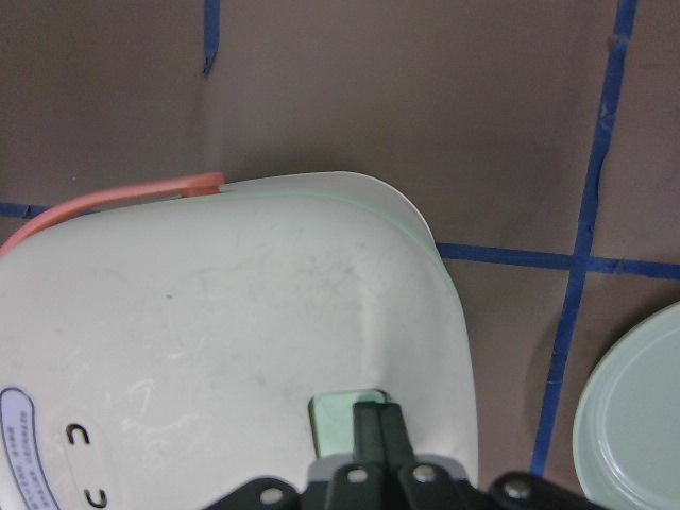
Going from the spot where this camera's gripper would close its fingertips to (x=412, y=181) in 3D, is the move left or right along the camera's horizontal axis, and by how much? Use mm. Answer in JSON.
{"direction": "right", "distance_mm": 32}

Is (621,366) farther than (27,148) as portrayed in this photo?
No

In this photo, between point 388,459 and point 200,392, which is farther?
point 200,392

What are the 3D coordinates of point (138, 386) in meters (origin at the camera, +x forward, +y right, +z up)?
(0.157, -0.067, -0.043)

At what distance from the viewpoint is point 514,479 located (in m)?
0.108

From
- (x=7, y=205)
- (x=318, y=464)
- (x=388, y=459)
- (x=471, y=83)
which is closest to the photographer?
(x=388, y=459)

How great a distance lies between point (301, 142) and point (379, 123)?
0.052 metres

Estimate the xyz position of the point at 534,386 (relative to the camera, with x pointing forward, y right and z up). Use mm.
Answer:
(339, 130, -93)

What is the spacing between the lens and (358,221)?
15.2 cm

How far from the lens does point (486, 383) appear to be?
342 millimetres

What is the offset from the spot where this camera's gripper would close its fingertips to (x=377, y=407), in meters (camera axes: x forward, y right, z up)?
(-0.007, -0.001, 0.012)

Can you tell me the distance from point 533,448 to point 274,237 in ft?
0.964

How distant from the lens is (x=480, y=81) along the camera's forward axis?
0.969 feet

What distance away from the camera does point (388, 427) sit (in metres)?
0.141

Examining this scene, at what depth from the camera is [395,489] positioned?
0.121 metres

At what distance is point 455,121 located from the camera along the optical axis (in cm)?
30.3

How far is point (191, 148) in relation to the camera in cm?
32.7

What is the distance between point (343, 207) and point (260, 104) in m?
0.186

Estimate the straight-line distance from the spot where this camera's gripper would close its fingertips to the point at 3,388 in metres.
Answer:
0.127

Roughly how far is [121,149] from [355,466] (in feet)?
0.957

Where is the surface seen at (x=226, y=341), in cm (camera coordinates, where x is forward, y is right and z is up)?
(15.0, -3.7, -2.8)

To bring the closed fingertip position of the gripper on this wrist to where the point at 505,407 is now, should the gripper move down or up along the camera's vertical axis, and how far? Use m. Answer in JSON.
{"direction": "down", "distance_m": 0.049}

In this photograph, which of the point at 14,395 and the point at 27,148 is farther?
the point at 27,148

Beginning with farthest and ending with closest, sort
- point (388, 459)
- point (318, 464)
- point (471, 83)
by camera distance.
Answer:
point (471, 83)
point (318, 464)
point (388, 459)

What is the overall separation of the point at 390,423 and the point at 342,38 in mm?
239

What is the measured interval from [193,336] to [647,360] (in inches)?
11.47

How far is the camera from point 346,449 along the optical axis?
15.5 cm
